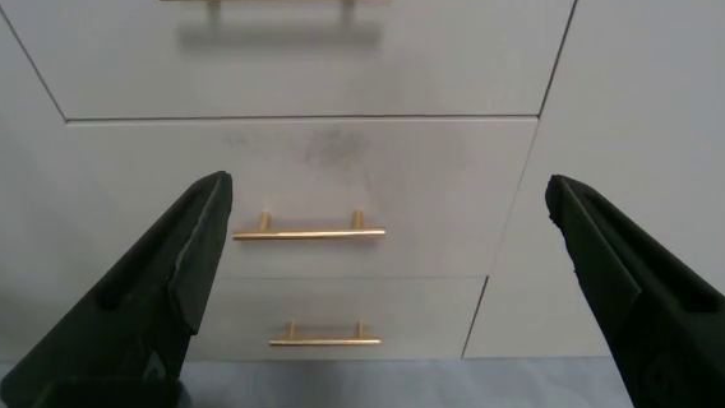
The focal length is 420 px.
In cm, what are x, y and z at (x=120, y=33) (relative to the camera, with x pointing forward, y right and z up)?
(28.8, -17.0, 12.0)

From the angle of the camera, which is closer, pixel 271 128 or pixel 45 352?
pixel 45 352

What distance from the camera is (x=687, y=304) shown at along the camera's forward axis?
3.15 inches

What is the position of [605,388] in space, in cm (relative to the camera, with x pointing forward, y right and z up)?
(68.9, 40.2, -30.5)

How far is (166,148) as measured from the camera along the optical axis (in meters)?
0.361

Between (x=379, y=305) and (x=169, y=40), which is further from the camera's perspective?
(x=379, y=305)

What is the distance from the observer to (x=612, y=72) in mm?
322

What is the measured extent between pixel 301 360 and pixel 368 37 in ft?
2.005

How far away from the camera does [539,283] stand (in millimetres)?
539

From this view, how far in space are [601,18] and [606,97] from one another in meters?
0.072

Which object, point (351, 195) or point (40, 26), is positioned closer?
point (40, 26)

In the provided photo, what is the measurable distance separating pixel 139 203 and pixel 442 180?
0.297 m

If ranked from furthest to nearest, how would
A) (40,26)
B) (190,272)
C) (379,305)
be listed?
(379,305), (40,26), (190,272)

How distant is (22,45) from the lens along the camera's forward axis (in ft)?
0.961

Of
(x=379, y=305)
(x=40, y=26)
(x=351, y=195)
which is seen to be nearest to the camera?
(x=40, y=26)

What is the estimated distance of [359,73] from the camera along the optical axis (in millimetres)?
317

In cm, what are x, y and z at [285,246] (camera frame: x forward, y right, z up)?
(46.6, -8.6, -4.8)

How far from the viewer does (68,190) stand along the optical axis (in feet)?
1.281

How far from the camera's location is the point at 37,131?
13.47 inches

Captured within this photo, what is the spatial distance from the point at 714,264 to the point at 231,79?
60.6cm

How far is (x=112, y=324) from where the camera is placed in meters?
0.074

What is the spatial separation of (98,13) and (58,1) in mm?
24

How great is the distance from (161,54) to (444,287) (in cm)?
40.9
